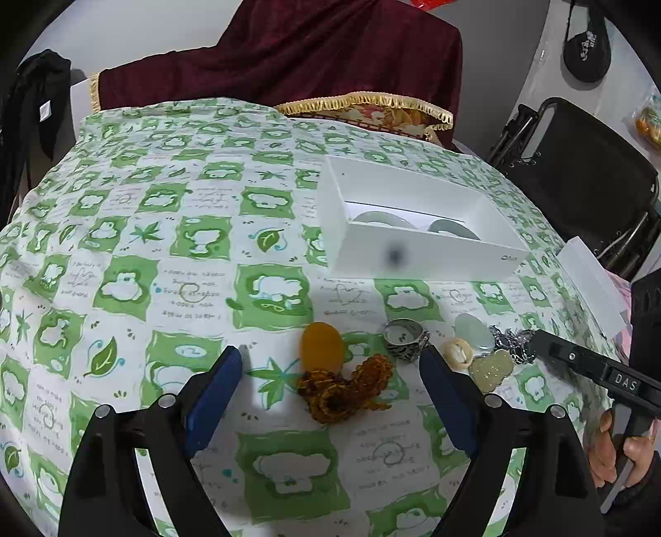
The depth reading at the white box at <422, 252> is sixteen centimetres.
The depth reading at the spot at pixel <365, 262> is sixteen centimetres.
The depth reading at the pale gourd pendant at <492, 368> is fourteen centimetres.
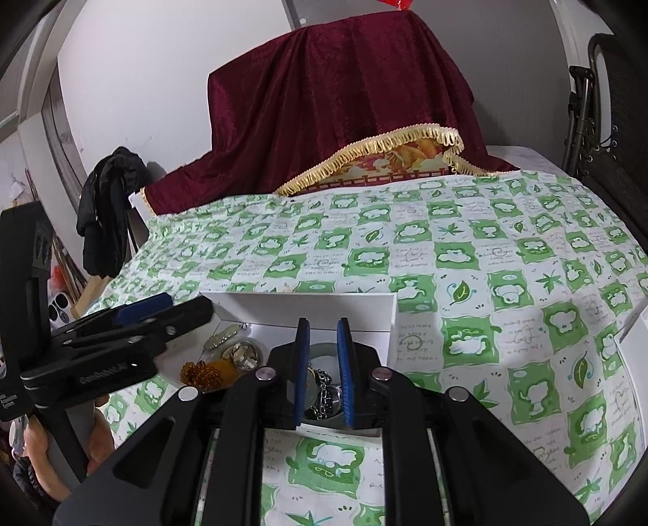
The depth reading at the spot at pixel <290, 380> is eight centimetres.
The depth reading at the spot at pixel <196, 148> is seventy-six centimetres.
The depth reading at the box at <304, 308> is nineteen centimetres.
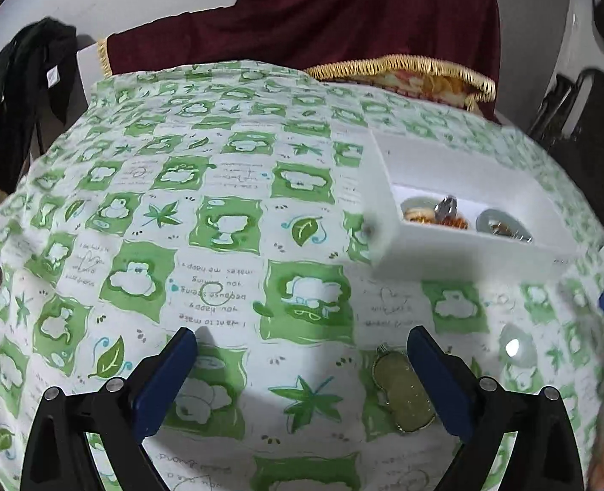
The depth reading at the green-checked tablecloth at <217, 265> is fourteen centimetres.
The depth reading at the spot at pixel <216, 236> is fifteen centimetres.
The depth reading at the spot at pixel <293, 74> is thirty-six centimetres.
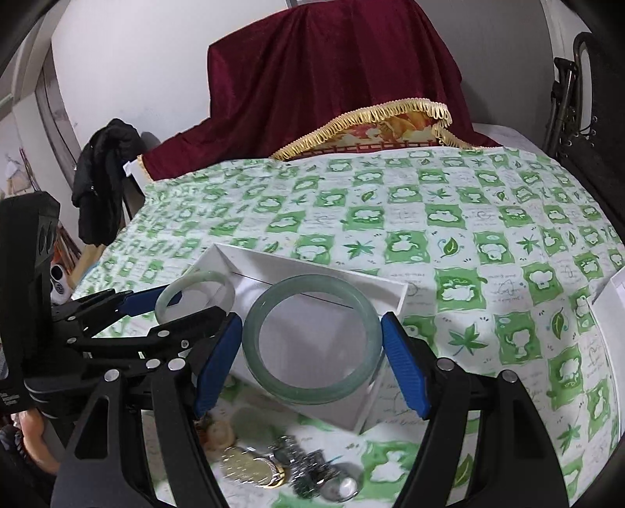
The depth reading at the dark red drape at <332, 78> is thirty-two centimetres.
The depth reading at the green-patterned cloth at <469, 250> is nineteen centimetres.
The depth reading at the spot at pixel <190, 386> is six centimetres.
